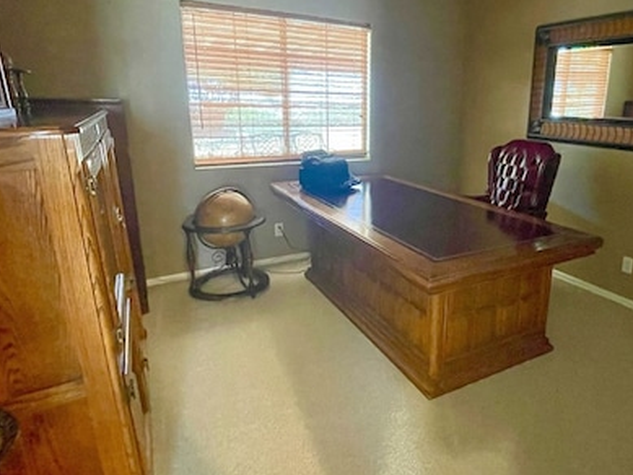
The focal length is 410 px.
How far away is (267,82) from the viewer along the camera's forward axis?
3327mm

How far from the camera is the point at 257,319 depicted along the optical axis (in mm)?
2863

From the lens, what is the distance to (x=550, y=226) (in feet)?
6.61

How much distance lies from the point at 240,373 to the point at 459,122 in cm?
312

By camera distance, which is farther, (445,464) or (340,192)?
(340,192)

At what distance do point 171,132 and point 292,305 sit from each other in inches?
60.7

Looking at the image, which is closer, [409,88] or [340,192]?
[340,192]

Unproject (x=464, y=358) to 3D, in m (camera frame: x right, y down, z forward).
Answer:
(0.77, 0.62, 2.05)

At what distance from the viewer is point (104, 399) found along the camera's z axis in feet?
4.05

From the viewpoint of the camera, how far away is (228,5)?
305 centimetres

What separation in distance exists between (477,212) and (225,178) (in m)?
2.02

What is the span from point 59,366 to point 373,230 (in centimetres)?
136

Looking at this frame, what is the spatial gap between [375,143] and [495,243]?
2138 millimetres

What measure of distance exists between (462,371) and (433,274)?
746 millimetres

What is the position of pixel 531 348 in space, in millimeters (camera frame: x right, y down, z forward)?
(1217, 624, 2180)

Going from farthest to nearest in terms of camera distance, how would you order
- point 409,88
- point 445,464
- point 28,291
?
point 409,88
point 445,464
point 28,291

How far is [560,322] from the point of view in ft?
8.24

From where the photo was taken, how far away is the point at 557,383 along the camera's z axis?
1983mm

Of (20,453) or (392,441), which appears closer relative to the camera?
(20,453)

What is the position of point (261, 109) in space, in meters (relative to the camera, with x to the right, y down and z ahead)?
(-0.41, -1.05, 3.38)

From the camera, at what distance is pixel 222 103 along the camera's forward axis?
10.7 feet

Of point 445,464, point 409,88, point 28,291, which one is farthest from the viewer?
point 409,88

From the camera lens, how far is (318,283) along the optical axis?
3264 mm
